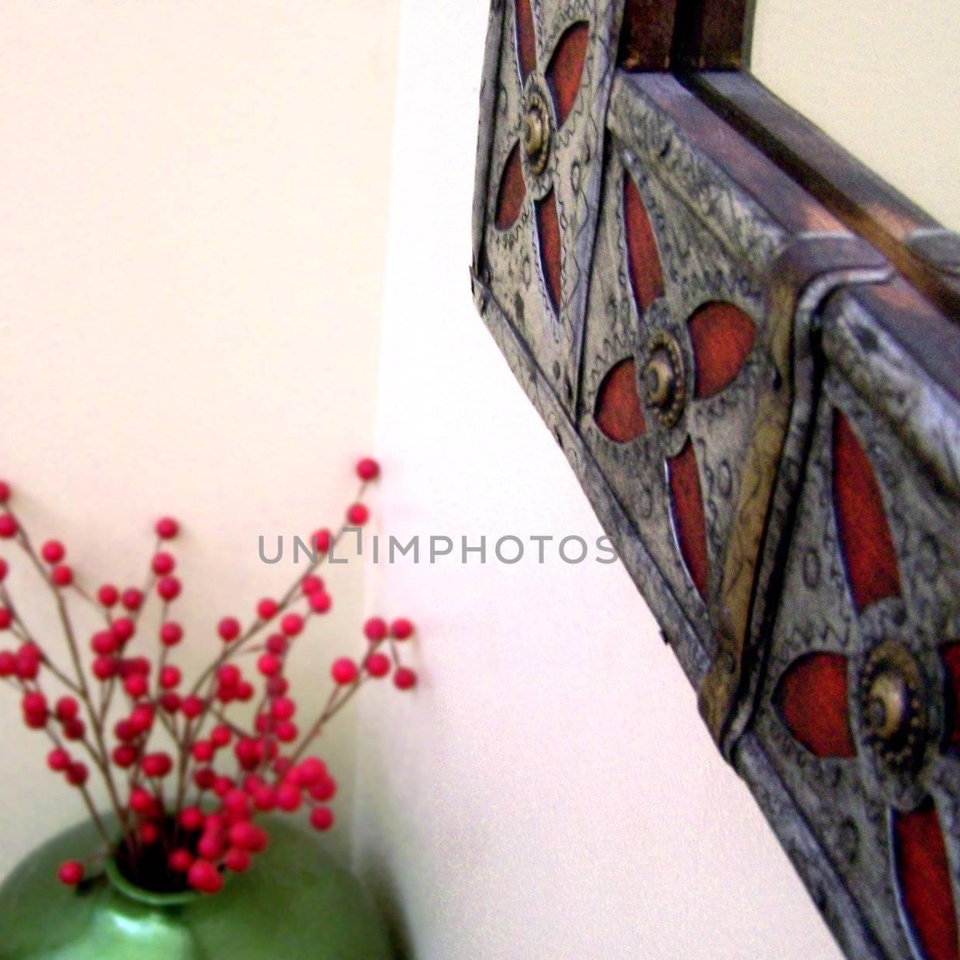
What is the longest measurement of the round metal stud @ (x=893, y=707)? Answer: 3.3 cm
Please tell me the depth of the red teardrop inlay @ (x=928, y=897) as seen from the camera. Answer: 40.8 cm
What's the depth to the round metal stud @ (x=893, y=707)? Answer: 40.8 cm
